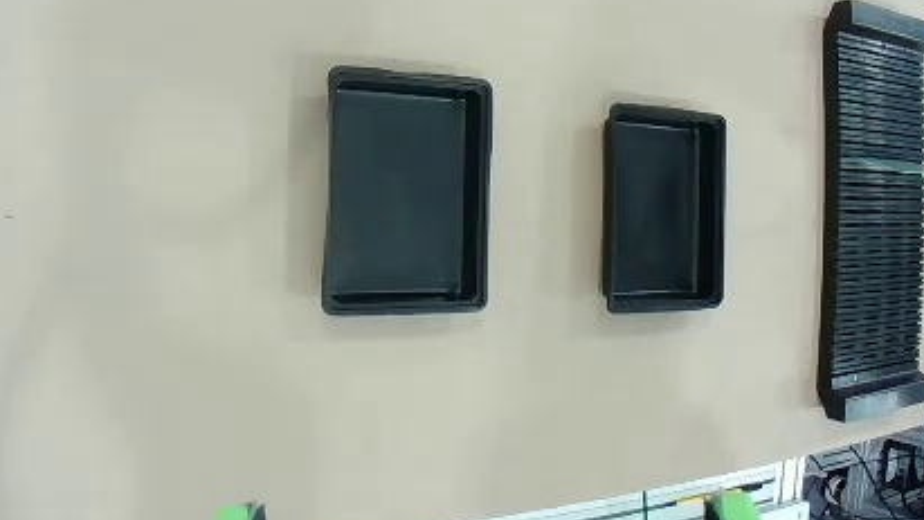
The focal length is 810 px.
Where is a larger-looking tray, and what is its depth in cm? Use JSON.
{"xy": [412, 187], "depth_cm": 66.0}
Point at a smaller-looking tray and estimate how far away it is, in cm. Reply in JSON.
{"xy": [666, 203], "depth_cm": 77.1}
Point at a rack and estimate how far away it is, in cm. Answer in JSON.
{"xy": [880, 203], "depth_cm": 88.7}
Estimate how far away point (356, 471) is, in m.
0.660
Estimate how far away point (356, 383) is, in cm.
65.5
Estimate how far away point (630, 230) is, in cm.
75.4
